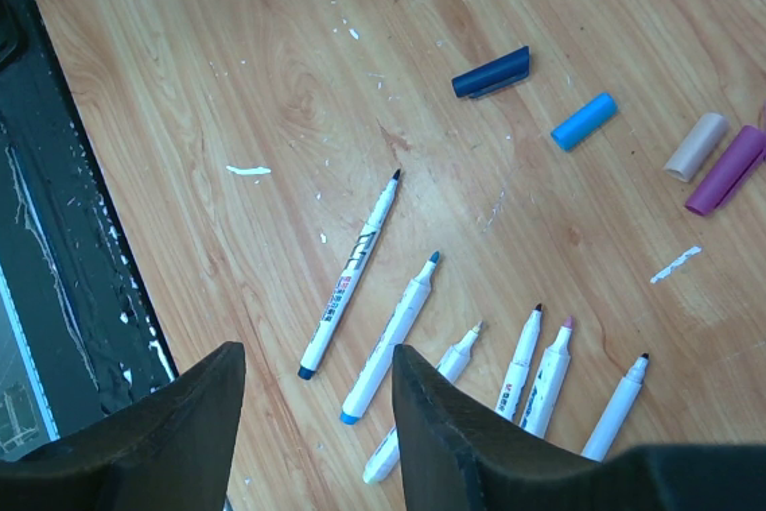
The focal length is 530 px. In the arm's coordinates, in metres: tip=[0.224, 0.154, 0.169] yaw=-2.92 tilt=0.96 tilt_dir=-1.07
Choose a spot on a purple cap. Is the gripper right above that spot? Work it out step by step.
Purple cap: pixel (742, 157)
Going straight down, the gripper lands at: (426, 335)
Error right in the picture ≈ 0.147 m
Error up in the picture ≈ 0.084 m
Picture right, in the arm's axes = (cos(yaw), sin(yaw)) = (cos(-2.92), sin(-2.92)) = (-0.976, -0.220)
Picture up, in the arm's axes = (-sin(yaw), cos(yaw)) = (0.220, -0.976)
Move = error right × picture right + error up × picture up = 0.147 × (-0.976, -0.220) + 0.084 × (0.220, -0.976) = (-0.125, -0.114) m
Goal = tip + move = (0.224, 0.154) + (-0.125, -0.114) = (0.099, 0.040) m
Distance to move = √((-0.125)² + (-0.114)²) = 0.169 m
Lined up (within 0.02 m)? 0.169 ≥ 0.02, so no
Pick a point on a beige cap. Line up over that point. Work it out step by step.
Beige cap: pixel (712, 124)
Going straight down, the gripper lands at: (426, 335)
Error right in the picture ≈ 0.136 m
Error up in the picture ≈ 0.100 m
Picture right, in the arm's axes = (cos(yaw), sin(yaw)) = (cos(-2.92), sin(-2.92)) = (-0.976, -0.220)
Picture up, in the arm's axes = (-sin(yaw), cos(yaw)) = (0.220, -0.976)
Move = error right × picture right + error up × picture up = 0.136 × (-0.976, -0.220) + 0.100 × (0.220, -0.976) = (-0.111, -0.128) m
Goal = tip + move = (0.224, 0.154) + (-0.111, -0.128) = (0.113, 0.026) m
Distance to move = √((-0.111)² + (-0.128)²) = 0.169 m
Lined up before the move (within 0.02 m)? 0.169 ≥ 0.02, so no
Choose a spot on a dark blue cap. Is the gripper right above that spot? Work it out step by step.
Dark blue cap: pixel (509, 69)
Going straight down, the gripper lands at: (426, 335)
Error right in the picture ≈ 0.047 m
Error up in the picture ≈ 0.140 m
Picture right, in the arm's axes = (cos(yaw), sin(yaw)) = (cos(-2.92), sin(-2.92)) = (-0.976, -0.220)
Picture up, in the arm's axes = (-sin(yaw), cos(yaw)) = (0.220, -0.976)
Move = error right × picture right + error up × picture up = 0.047 × (-0.976, -0.220) + 0.140 × (0.220, -0.976) = (-0.015, -0.147) m
Goal = tip + move = (0.224, 0.154) + (-0.015, -0.147) = (0.209, 0.007) m
Distance to move = √((-0.015)² + (-0.147)²) = 0.148 m
Lined up (within 0.02 m)? 0.148 ≥ 0.02, so no
